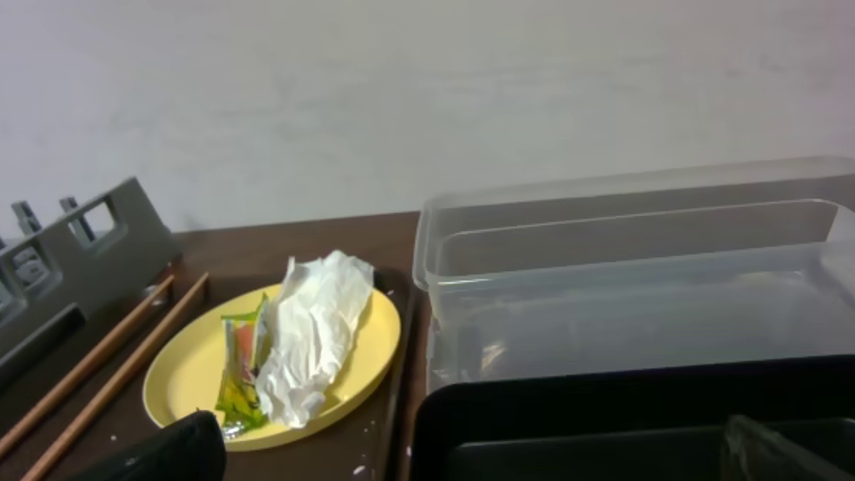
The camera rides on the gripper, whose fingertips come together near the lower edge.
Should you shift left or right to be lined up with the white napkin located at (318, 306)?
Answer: Left
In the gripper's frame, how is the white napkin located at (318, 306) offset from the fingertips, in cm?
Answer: Left: 11.5cm; down: 11.4cm; forward: 27.5cm
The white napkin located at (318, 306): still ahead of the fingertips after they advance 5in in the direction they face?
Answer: Yes
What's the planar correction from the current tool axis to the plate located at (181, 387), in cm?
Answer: Left: 20.8cm; down: 15.5cm
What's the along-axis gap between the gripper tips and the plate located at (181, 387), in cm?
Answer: 22.4cm
